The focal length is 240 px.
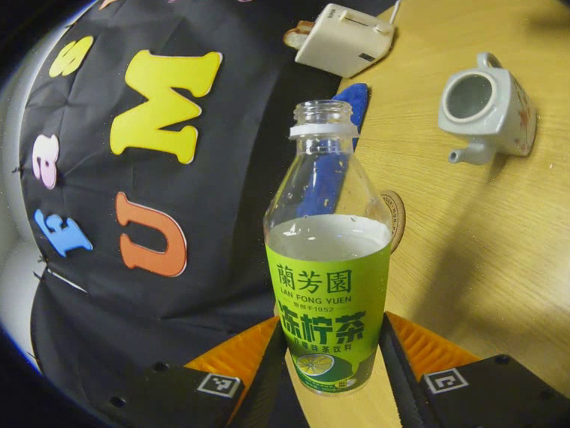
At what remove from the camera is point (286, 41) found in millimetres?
392

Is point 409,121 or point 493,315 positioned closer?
point 493,315

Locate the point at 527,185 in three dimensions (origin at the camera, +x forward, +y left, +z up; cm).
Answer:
(10.4, -17.4, 2.7)

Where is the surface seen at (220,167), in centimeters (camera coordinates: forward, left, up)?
(58.1, 16.6, 13.2)

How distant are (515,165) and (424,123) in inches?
5.64

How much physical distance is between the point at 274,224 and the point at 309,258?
23 mm

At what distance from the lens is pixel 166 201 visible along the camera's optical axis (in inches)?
24.34

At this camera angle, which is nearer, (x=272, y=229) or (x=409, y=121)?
(x=272, y=229)

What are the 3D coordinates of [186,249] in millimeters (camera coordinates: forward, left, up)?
(681, 304, -119)

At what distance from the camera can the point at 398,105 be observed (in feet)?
0.962

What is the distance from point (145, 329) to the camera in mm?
689

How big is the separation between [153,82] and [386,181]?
616 millimetres

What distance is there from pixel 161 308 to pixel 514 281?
3.144 ft

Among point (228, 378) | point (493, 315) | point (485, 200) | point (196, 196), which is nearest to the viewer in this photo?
point (228, 378)

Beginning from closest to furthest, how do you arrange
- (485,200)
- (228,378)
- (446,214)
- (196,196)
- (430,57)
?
(228,378)
(485,200)
(446,214)
(430,57)
(196,196)

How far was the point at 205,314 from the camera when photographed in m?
0.777

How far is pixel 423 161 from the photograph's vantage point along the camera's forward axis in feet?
0.751

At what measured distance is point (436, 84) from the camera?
8.53 inches

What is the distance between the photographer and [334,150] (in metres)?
0.097

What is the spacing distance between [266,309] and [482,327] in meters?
0.778

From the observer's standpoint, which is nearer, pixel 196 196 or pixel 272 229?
pixel 272 229

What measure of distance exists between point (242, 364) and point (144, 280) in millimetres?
817

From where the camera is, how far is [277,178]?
61.0cm
